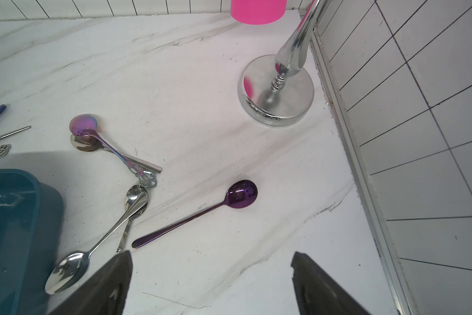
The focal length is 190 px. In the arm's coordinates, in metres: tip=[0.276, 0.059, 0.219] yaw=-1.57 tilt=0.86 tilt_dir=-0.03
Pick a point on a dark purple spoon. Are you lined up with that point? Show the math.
Dark purple spoon: at (241, 195)
Where the gripper would land if lowered vertically: (207, 248)
Gap right in the picture ≈ 0.052 m
Gap up in the picture ≈ 0.072 m
Picture right, in the arm's axes = (cos(yaw), sin(yaw)) = (cos(-1.57), sin(-1.57)) = (0.001, -1.000)
Picture up, in the arm's axes = (-sin(yaw), cos(yaw)) = (1.000, 0.001)
Move = gap right × picture right + gap up × picture up = 0.052 × (0.001, -1.000) + 0.072 × (1.000, 0.001) = (0.072, -0.052) m
Target = tip + move = (0.276, 0.059) + (0.072, -0.052) = (0.348, 0.007) m
Distance to move = √(0.072² + (-0.052)²) = 0.089 m
Lined up (within 0.02 m)? 0.089 ≥ 0.02, so no
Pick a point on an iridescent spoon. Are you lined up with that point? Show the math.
Iridescent spoon: at (83, 124)
Where the gripper would land if lowered vertically: (207, 248)
Gap right in the picture ≈ -0.226 m
Gap up in the picture ≈ 0.186 m
Picture right, in the arm's axes = (cos(yaw), sin(yaw)) = (cos(-1.57), sin(-1.57)) = (0.001, -1.000)
Picture up, in the arm's axes = (-sin(yaw), cos(yaw)) = (1.000, 0.001)
Move = gap right × picture right + gap up × picture up = -0.226 × (0.001, -1.000) + 0.186 × (1.000, 0.001) = (0.186, 0.226) m
Target = tip + move = (0.276, 0.059) + (0.186, 0.226) = (0.462, 0.285) m
Distance to move = √(0.186² + 0.226²) = 0.293 m
Lined up (within 0.02 m)? 0.293 ≥ 0.02, so no
